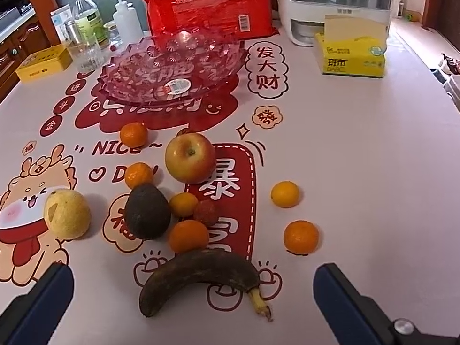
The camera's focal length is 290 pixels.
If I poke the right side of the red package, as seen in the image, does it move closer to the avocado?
Yes
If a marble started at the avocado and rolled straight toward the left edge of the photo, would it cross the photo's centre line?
No
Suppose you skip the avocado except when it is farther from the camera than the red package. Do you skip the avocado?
Yes
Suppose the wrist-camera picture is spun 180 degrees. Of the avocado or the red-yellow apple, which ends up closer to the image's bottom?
The red-yellow apple
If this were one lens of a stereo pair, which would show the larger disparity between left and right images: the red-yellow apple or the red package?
The red-yellow apple
